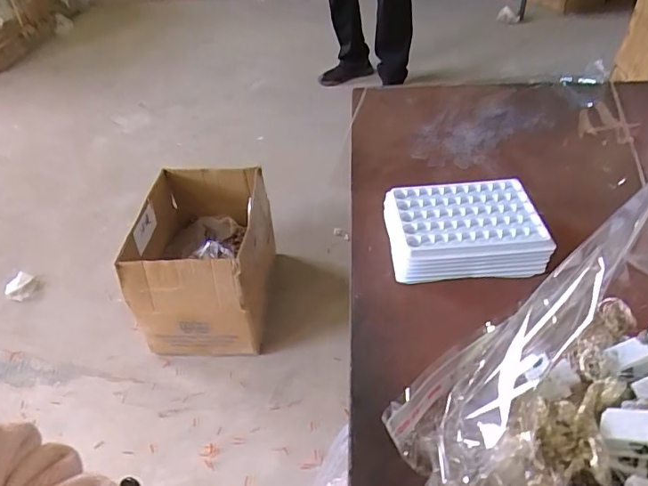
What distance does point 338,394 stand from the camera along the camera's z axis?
116.2 cm

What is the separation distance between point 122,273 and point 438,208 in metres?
0.84

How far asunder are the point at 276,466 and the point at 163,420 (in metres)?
0.29

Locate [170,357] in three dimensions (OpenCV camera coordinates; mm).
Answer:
(-385, 287, 1262)

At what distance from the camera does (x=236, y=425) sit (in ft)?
3.69

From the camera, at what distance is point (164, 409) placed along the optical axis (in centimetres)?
117.1

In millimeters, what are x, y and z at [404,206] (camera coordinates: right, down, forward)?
(74, -34, 457)

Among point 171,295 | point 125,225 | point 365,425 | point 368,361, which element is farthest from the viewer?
point 125,225

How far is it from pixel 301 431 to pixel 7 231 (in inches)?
48.13

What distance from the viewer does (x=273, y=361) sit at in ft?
4.07

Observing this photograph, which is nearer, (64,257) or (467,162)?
(467,162)

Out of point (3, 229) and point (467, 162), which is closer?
point (467, 162)

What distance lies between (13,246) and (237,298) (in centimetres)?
96.6

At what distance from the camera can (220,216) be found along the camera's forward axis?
4.643ft

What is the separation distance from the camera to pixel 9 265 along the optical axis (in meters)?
1.56

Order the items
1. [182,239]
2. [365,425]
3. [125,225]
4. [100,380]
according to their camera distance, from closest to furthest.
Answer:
[365,425], [100,380], [182,239], [125,225]

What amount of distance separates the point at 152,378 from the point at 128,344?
12.9 centimetres

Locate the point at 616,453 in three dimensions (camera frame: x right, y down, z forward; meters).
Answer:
(0.144, 0.103, 0.245)

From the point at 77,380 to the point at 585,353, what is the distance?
1.24m

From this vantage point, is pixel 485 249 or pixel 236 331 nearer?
pixel 485 249

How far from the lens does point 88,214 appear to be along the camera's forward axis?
1.79 m

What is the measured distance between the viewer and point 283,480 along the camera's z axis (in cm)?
104.2

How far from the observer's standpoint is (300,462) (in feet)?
3.48
